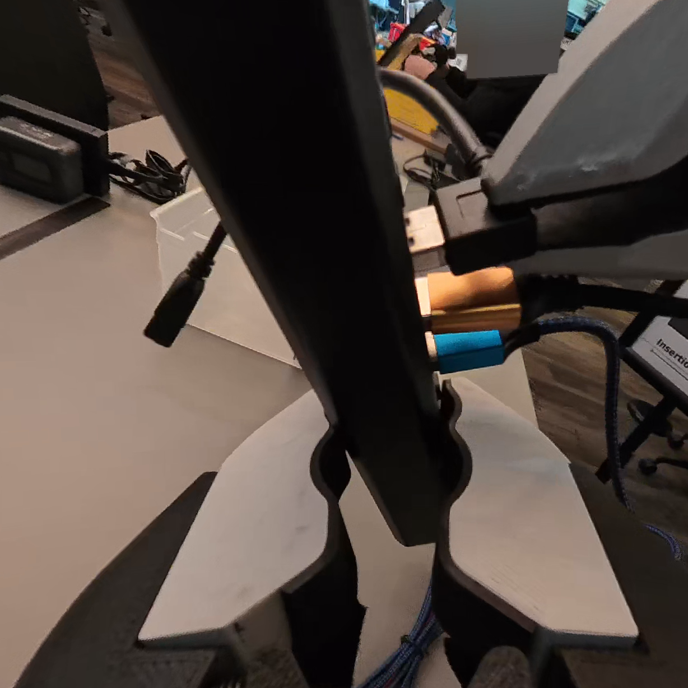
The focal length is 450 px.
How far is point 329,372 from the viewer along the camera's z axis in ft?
0.27

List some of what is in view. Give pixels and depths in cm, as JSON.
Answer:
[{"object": "black plug", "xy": [487, 231], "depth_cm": 7.7}, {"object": "worktop", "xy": [7, 400], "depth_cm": 35.0}, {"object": "black hub", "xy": [292, 156], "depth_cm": 5.7}]

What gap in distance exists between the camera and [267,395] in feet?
1.41

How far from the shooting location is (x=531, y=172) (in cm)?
7.0

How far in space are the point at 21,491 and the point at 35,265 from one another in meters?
0.26

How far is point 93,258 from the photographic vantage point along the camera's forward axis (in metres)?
0.52

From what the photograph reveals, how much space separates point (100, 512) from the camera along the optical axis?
0.30 metres

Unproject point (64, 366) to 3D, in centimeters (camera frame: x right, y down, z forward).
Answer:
(-21.7, 2.3, 39.0)

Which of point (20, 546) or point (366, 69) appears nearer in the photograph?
point (366, 69)

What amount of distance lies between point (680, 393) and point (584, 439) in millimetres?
1275

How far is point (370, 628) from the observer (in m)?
0.28

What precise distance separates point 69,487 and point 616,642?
0.34 metres

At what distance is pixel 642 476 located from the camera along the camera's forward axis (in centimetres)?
172.5

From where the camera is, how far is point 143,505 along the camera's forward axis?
30.9 cm

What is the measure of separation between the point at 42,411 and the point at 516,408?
1.562ft

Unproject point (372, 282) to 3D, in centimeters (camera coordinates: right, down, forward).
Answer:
(0.5, -0.8, 6.7)

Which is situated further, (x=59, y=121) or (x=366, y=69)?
(x=59, y=121)
